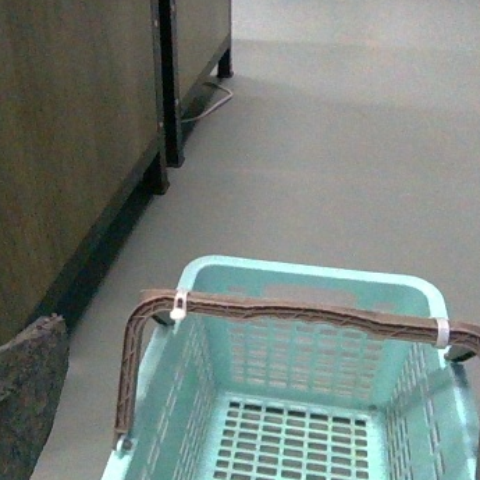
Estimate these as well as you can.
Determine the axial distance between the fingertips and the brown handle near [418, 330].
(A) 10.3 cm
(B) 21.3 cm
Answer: B
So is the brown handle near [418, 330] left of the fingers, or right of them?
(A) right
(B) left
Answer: A
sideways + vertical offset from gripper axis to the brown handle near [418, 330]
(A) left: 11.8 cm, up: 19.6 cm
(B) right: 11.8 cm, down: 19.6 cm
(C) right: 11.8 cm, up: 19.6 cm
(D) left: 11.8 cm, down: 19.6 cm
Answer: B
